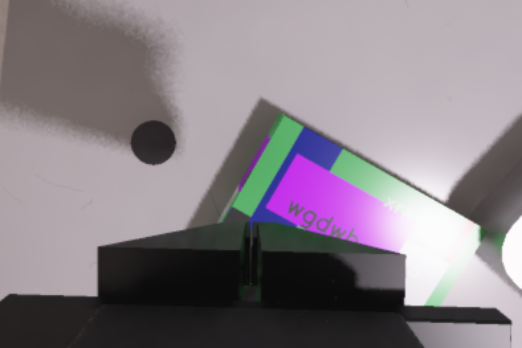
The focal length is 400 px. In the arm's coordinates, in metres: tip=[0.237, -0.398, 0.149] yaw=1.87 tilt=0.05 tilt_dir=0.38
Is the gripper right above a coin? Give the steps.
Coin: at (153, 142)
Going straight down, the gripper lands at: (251, 202)
Error right in the picture ~ -0.055 m
Error up in the picture ~ 0.028 m
Picture right, in the arm's axes = (cos(yaw), sin(yaw)) = (cos(1.87), sin(1.87)) = (-0.295, 0.956)
Picture up, in the arm's axes = (-sin(yaw), cos(yaw)) = (-0.956, -0.295)
Move = error right * picture right + error up * picture up = -0.055 * (-0.295, 0.956) + 0.028 * (-0.956, -0.295) = (-0.011, -0.061) m
New position = tip + move = (0.237, -0.398) + (-0.011, -0.061) = (0.226, -0.459) m
Length of the move = sqrt((-0.011)**2 + (-0.061)**2) = 0.062 m
Lined up (within 0.02 m)? 0.062 >= 0.02, so no
